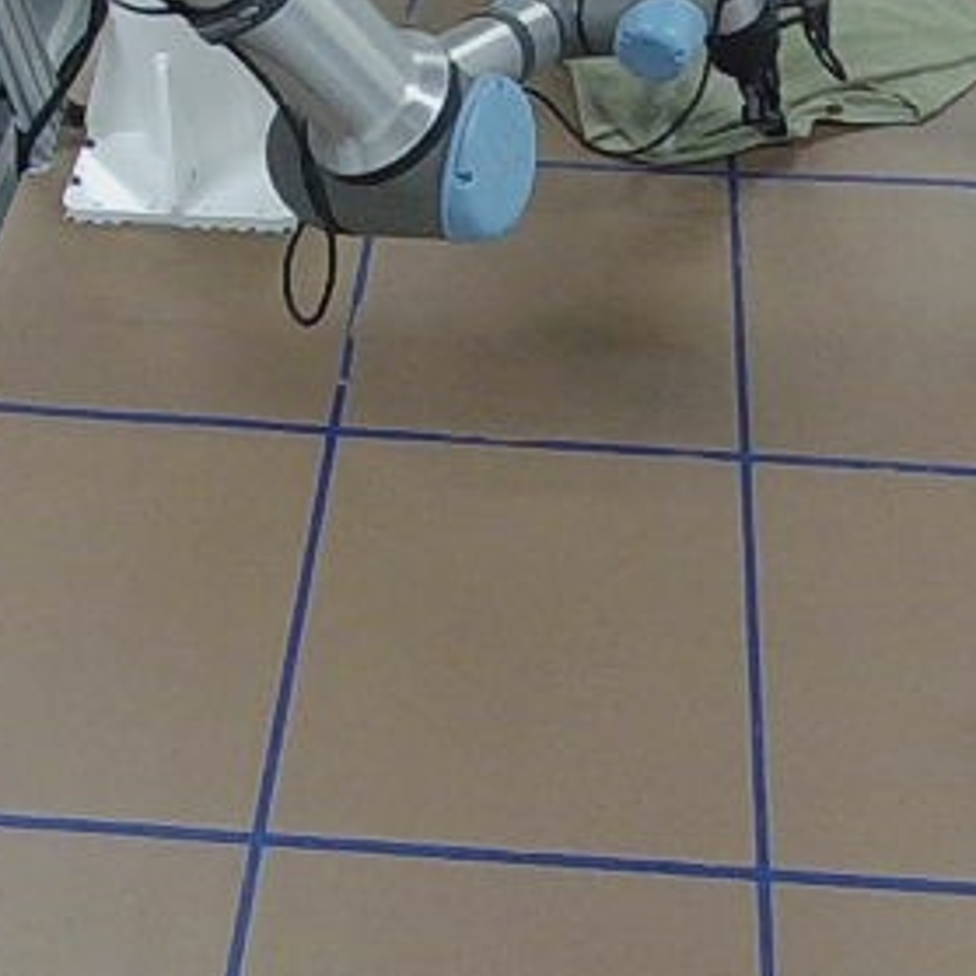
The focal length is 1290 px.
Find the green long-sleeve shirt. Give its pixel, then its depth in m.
(907, 33), 1.601 m
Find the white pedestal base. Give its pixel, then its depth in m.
(190, 145), 1.405 m
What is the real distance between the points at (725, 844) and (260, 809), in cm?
37.1
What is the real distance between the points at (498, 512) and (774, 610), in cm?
26.5
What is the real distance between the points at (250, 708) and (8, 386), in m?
0.443
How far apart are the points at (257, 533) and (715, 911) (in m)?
0.518
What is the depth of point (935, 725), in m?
1.080
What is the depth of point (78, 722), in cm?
108.0
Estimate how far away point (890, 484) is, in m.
1.219
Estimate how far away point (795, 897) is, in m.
0.997
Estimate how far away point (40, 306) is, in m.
1.338
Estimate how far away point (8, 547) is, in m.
1.180
